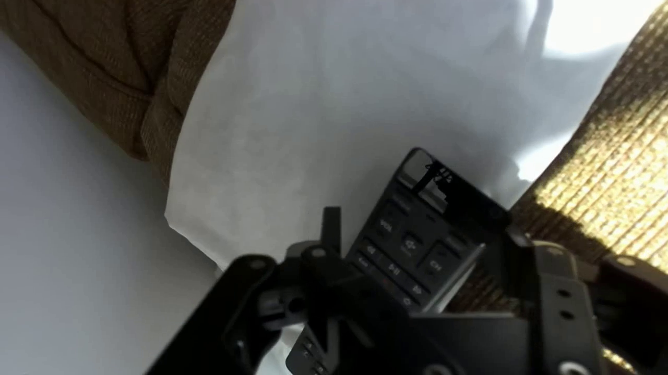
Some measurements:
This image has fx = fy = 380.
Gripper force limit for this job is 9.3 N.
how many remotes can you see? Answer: One
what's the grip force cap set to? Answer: The gripper force limit is 9.3 N.
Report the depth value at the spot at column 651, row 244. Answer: ~14.1 centimetres
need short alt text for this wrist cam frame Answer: Black remote at a robot gripper, over white and brown ribbed fabric
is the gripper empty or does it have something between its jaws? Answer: It looks like a black remote is between the jaws.
